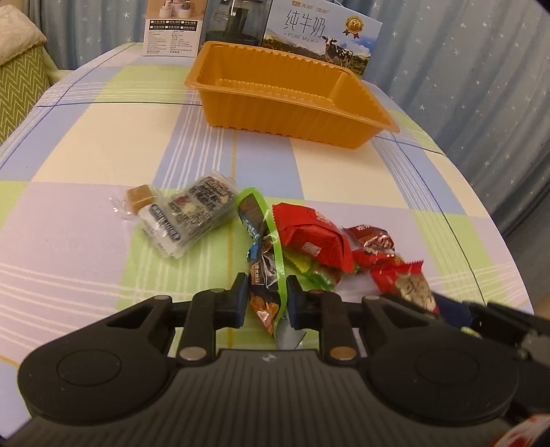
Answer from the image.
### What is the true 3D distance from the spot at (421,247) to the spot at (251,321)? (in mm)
209

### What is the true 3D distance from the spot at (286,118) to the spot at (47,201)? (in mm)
278

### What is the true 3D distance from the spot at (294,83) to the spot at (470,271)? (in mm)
416

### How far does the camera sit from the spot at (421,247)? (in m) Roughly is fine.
0.25

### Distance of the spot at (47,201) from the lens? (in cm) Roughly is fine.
18

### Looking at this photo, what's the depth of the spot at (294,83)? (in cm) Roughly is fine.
42

